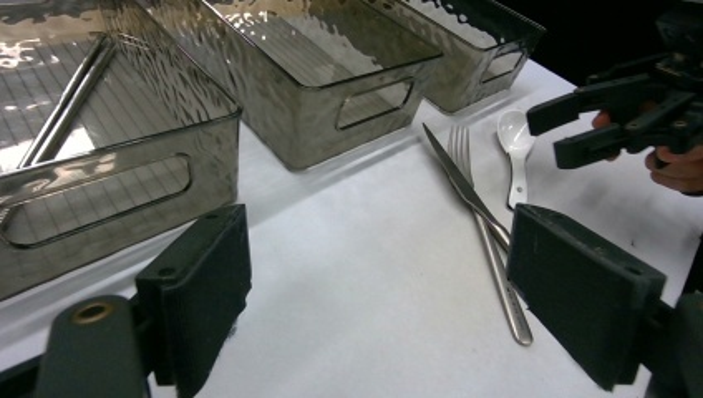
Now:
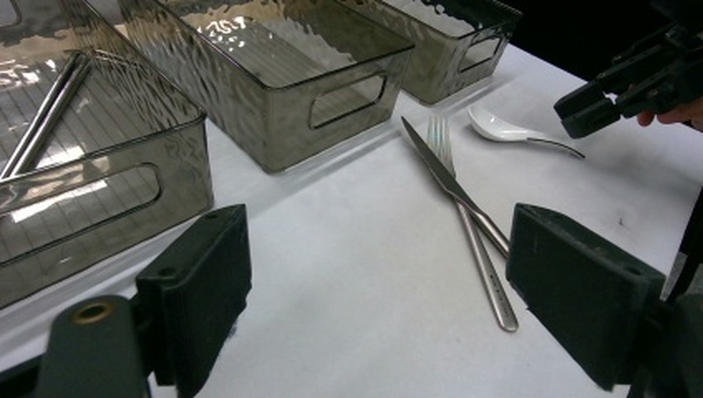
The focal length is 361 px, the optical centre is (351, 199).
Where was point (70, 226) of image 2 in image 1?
[94, 211]
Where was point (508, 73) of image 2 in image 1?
[524, 87]
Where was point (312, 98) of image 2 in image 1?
[342, 100]
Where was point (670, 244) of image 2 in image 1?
[681, 269]
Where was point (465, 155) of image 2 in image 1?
[484, 166]
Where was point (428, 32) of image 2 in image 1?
[455, 42]
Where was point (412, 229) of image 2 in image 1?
[430, 237]
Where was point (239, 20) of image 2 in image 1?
[263, 14]
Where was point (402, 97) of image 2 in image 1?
[423, 103]
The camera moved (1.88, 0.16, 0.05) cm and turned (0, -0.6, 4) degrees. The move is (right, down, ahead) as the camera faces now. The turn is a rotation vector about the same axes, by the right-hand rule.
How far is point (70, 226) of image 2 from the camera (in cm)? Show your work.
Same point in image 1: (94, 211)
Lens distortion: small
With the camera's turn undone = (94, 211) rotated by (0, 0.6, -4) degrees = (101, 229)
Shift in x = 101 − 70 = 31 px
Pixels from centre = 101 − 351 = -250 px
Depth = (focal length × move right − pixels from centre × move ahead) ÷ shift = (361 × 1.88 − (-250) × 0.05) ÷ 31 = (678.68 − (-12.5)) ÷ 31 = 691.18 ÷ 31 = 22.3 cm
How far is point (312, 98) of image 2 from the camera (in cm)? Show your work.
Same point in image 1: (342, 100)
Lens distortion: small
With the camera's turn undone = (342, 100) rotated by (0, 0.6, -4) degrees = (339, 101)
Shift in x = 339 − 312 = 27 px
Pixels from centre = 339 − 351 = -12 px
Depth = (focal length × move right − pixels from centre × move ahead) ÷ shift = (361 × 1.88 − (-12) × 0.05) ÷ 27 = (678.68 − (-0.6)) ÷ 27 = 679.28 ÷ 27 = 25.2 cm
